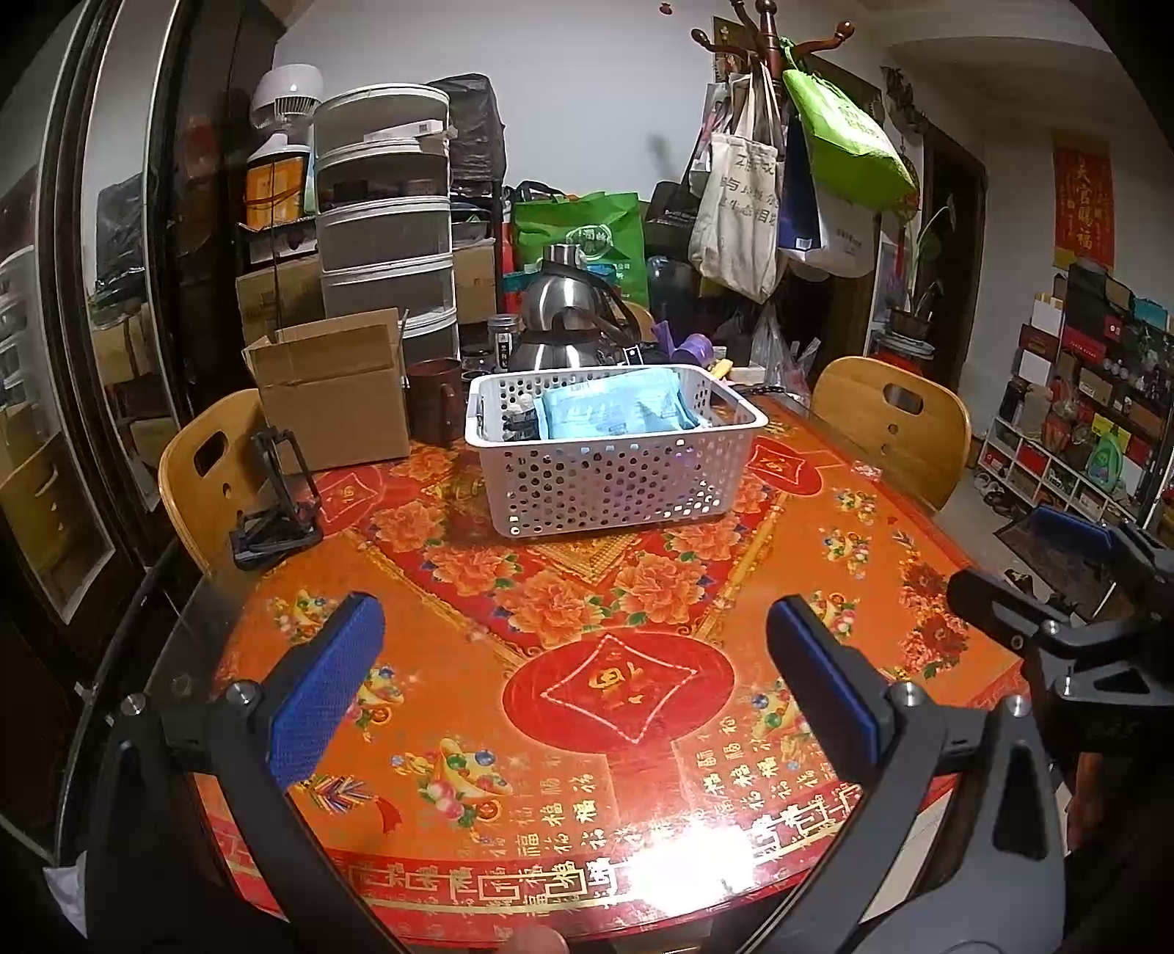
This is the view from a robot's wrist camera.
<question>For a narrow frame that holds only half the photo, left or right, which half should go in so the part of the black folding stand at (282, 489) is excluded?</question>
<answer>right</answer>
<question>Seen through the front of a slide of this image, which side holds the cardboard box at (329, 388), left or right?</question>
<answer>left</answer>
<question>From the camera, which is not to the left of the other, the light blue soft pack or the brown mug?</question>
<answer>the light blue soft pack</answer>
<question>Suppose the image is mirrored across its horizontal midline. Is the black folding stand at (282, 489) then left or right of centre?</question>
<answer>left</answer>
<question>In the camera image, which way should you not move to go from the brown mug toward the light blue soft pack, left or right?</question>
<answer>left</answer>
